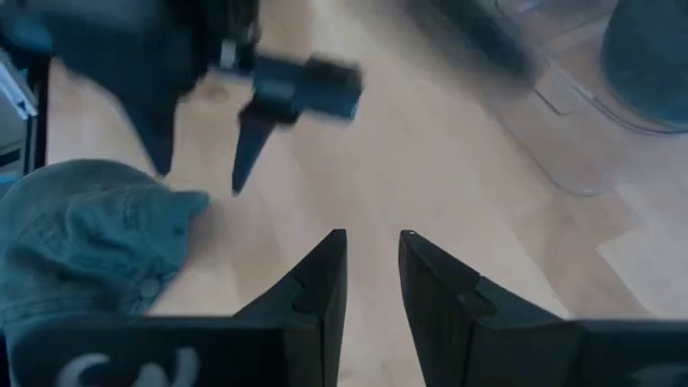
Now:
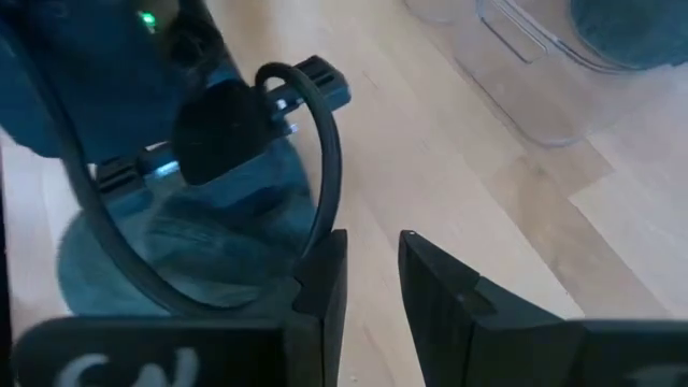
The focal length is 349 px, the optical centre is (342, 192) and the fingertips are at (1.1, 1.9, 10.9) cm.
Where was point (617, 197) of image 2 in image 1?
[646, 251]
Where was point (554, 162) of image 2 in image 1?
[582, 211]
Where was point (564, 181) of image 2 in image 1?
[592, 230]
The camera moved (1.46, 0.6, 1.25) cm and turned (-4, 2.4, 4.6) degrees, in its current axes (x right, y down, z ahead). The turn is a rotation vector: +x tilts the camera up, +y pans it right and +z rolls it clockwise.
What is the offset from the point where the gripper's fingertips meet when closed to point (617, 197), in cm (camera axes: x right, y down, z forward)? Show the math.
Same point in image 1: (646, 251)
Lens distortion: small
Corrected for the turn = (646, 251) rotated by (4, -2.4, -4.6) degrees = (622, 202)
Shift in x = 622 − 617 = 5 px, too small to triangulate
Estimated depth ≈ 27.2 cm
Right of the camera ≈ 21.7 cm
Down from the camera ≈ 0.4 cm
Offset = (right, down, depth) − fingertips = (21.7, 0.4, 27.2) − (1.1, 1.9, 10.9) = (20.6, -1.5, 16.3) cm
Between the fingers? no
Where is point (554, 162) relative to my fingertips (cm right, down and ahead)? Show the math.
Same point in image 1: (582, 211)
Lens distortion: small
Corrected for the turn = (582, 211) rotated by (4, -2.4, -4.6) degrees = (561, 168)
Shift in x = 561 − 554 = 7 px, too small to triangulate
Estimated depth ≈ 29.1 cm
Right of the camera = (x − centre x) × depth ÷ focal length = (554 − 342) × 29.1 ÷ 349 = 17.7 cm
Down from the camera = (y − centre y) × depth ÷ focal length = (162 − 192) × 29.1 ÷ 349 = -2.5 cm
Offset = (right, down, depth) − fingertips = (17.7, -2.5, 29.1) − (1.1, 1.9, 10.9) = (16.6, -4.4, 18.2) cm
Between the fingers? no
